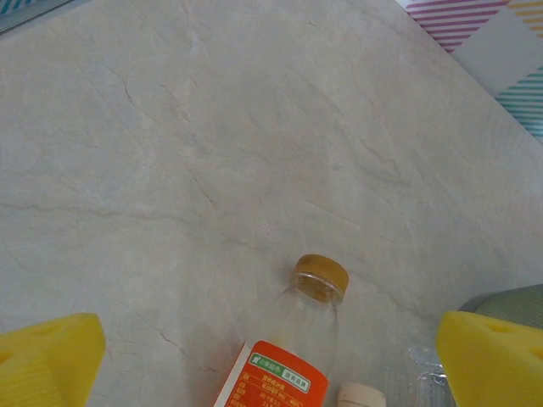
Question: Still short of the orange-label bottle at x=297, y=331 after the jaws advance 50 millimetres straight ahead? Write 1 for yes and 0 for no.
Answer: 1

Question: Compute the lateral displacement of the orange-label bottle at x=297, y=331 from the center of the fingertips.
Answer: 22 millimetres right

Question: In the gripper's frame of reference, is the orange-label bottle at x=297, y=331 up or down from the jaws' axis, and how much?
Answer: 120 millimetres down

